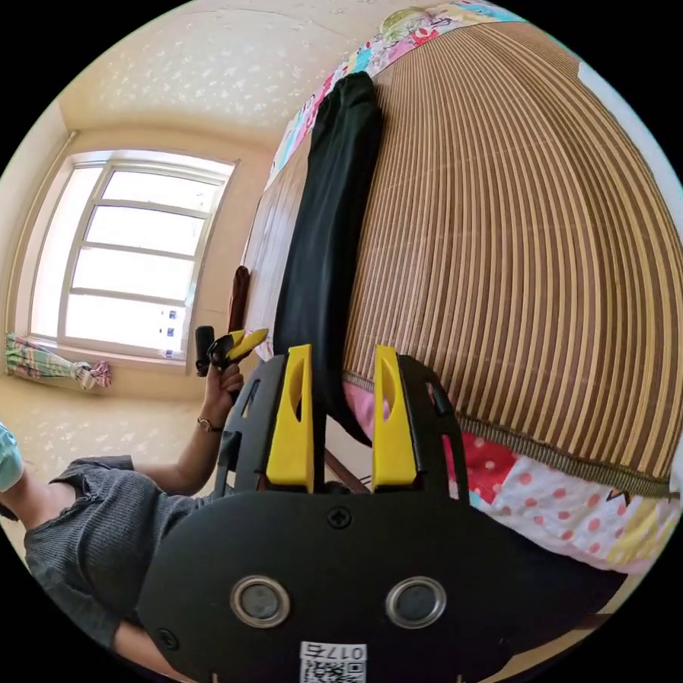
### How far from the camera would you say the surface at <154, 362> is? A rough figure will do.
134 cm

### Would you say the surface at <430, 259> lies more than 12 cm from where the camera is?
yes

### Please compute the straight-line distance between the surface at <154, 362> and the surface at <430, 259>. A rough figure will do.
199 cm

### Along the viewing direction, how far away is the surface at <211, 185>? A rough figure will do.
142 cm

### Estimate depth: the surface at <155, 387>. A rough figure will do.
136 cm

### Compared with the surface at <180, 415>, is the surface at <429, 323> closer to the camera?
yes

